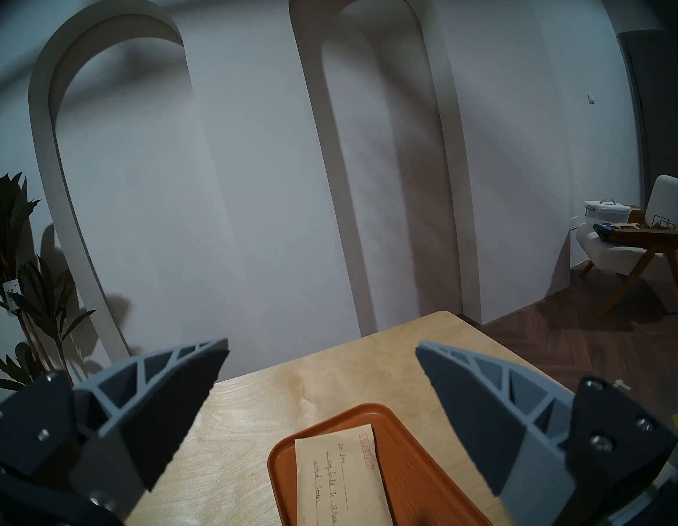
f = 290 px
Q1. Quick one: depth of the point at column 316, row 522?
1. 0.60 metres 2. 0.37 metres 3. 0.23 metres 4. 0.14 metres
A1. 3

Q2. i need the depth for the point at column 328, row 308
1. 2.81 metres 2. 0.83 metres 3. 1.53 metres 4. 5.18 metres
A2. 3

Q3. The point at column 352, row 332 and the point at column 442, row 198: distance?
1. 0.13 metres 2. 0.26 metres 3. 0.51 metres 4. 1.01 metres
A3. 4

Q4. Please tell me the depth of the point at column 352, row 332 as seen from the camera.
1. 0.93 metres 2. 0.55 metres 3. 1.60 metres
A4. 3

Q5. Find the depth of the point at column 442, row 198.
1. 3.37 metres 2. 1.79 metres 3. 0.95 metres
A5. 2

